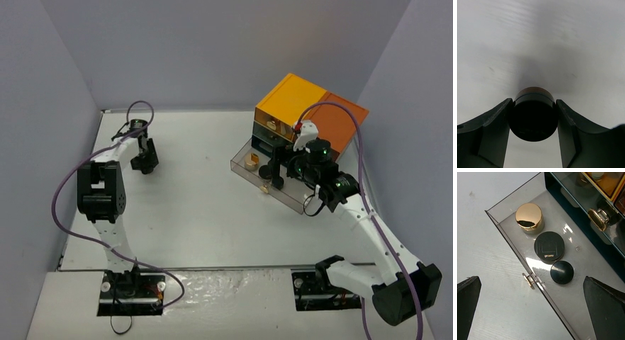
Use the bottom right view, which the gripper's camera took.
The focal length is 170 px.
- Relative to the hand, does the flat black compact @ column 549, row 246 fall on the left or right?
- My answer: right.
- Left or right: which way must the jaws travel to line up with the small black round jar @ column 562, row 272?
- Going by the photo, right.
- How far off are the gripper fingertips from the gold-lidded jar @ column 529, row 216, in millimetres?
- Approximately 225 mm.
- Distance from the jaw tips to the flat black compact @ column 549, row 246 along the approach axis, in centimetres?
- Still 16.1 cm.
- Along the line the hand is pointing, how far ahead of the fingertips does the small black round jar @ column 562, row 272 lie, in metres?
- Estimated 0.112 m.
